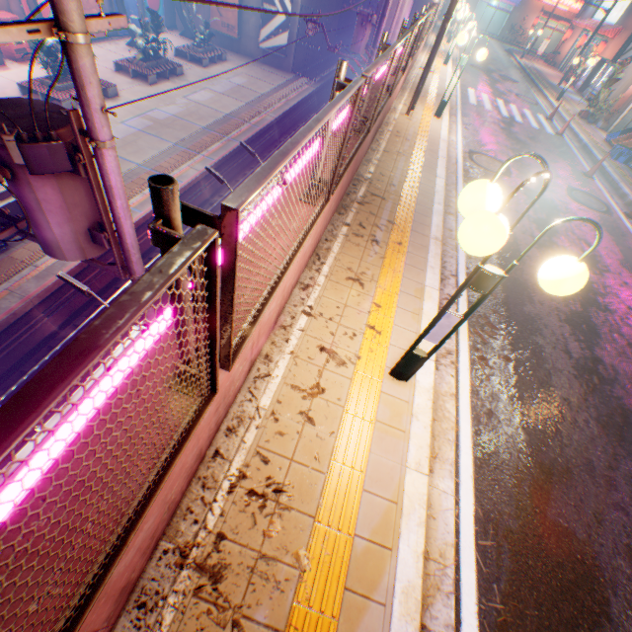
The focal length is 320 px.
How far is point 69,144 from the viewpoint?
3326 millimetres

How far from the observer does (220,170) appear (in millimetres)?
17984

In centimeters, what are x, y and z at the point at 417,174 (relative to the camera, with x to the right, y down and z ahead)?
(236, -331, 737)

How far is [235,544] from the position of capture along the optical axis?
7.66ft

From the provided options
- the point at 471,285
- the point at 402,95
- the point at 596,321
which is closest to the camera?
the point at 471,285

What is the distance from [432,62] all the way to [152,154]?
45.3 ft

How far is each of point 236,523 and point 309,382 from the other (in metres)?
1.38

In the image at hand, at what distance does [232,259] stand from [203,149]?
64.9 ft

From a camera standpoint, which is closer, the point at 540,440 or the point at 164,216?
the point at 164,216

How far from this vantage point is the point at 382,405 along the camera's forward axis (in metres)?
3.35

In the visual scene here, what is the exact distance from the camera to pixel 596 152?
13.1 m

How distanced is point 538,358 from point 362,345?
9.49 feet

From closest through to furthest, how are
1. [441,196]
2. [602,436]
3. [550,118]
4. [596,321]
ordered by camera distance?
[602,436] → [596,321] → [441,196] → [550,118]

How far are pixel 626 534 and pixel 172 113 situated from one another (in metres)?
25.3

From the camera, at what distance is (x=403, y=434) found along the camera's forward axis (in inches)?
126

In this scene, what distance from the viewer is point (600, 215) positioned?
9.10m

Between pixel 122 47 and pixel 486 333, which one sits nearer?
pixel 486 333

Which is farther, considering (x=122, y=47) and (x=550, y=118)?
(x=122, y=47)

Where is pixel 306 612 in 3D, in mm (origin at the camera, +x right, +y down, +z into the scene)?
(-65, 2051, 2184)

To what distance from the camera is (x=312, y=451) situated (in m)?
2.88

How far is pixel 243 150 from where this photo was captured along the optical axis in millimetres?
19906

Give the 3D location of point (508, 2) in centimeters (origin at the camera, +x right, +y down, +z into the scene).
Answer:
(2296, -3749, 3778)

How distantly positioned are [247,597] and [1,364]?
1137 centimetres
